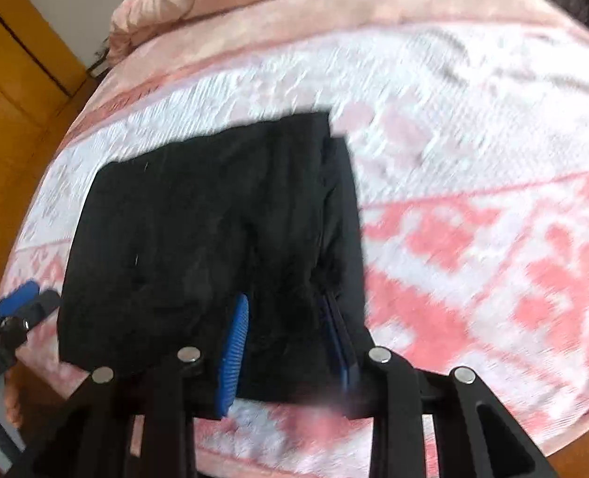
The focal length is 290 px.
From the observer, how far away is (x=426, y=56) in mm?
327

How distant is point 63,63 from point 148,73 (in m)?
1.791

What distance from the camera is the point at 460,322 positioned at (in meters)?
0.193

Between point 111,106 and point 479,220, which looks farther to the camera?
point 111,106

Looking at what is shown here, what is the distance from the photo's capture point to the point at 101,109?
65.9 cm

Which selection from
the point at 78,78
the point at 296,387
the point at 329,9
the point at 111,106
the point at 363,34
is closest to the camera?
the point at 296,387

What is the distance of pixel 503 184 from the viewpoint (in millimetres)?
223

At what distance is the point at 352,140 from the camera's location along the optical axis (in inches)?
11.92

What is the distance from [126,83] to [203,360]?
953 mm

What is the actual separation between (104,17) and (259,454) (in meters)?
2.520

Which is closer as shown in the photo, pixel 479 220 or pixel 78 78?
pixel 479 220

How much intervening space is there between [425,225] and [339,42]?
36.6 centimetres

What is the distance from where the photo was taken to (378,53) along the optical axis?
36.1 cm

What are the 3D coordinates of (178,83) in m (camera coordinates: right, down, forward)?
(-0.249, -0.336, 0.519)

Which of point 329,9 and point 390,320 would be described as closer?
point 390,320

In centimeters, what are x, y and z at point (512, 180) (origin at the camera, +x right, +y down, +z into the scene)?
(21.8, -5.6, 22.0)

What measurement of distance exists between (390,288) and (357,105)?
229mm

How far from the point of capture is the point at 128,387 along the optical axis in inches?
2.42

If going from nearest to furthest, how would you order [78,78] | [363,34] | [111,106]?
[363,34], [111,106], [78,78]

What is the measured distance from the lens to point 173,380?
2.52 inches

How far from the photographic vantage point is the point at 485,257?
0.675 ft

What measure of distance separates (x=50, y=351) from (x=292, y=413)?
0.397 metres

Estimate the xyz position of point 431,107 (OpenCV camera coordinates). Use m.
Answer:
(0.166, -0.155, 0.288)
